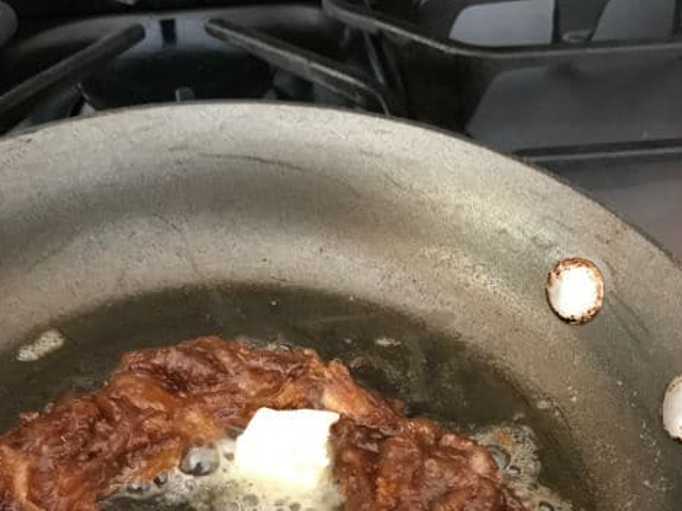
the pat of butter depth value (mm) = 491
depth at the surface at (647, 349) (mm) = 496
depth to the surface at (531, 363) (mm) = 524
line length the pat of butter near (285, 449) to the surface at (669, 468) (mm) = 113
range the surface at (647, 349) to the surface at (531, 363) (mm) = 41
